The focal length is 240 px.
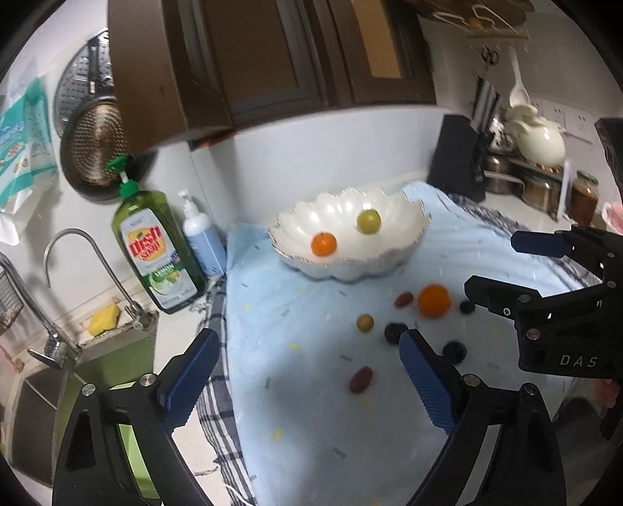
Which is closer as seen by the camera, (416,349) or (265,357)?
(416,349)

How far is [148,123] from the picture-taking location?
13.5cm

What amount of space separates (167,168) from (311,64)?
1.545 ft

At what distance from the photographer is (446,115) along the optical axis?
0.43 metres

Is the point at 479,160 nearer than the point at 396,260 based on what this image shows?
No

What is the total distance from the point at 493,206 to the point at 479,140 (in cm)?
18.7

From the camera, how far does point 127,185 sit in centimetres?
29.0

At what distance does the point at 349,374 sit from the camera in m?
0.24

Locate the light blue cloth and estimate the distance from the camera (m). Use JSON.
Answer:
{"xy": [312, 428], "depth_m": 0.196}

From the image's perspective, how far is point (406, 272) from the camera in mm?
356

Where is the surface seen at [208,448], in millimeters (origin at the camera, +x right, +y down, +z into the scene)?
(-109, 200, 185)

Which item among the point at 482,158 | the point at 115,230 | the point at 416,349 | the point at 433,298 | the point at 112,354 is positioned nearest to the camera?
the point at 416,349

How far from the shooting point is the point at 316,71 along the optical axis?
0.49m

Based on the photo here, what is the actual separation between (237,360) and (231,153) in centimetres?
37.0

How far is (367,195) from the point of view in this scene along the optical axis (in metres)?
0.50

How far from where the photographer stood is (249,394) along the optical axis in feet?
0.78

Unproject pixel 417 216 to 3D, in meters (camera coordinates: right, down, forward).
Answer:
(0.197, -0.087, 0.396)

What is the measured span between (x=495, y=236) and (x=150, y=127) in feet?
1.81
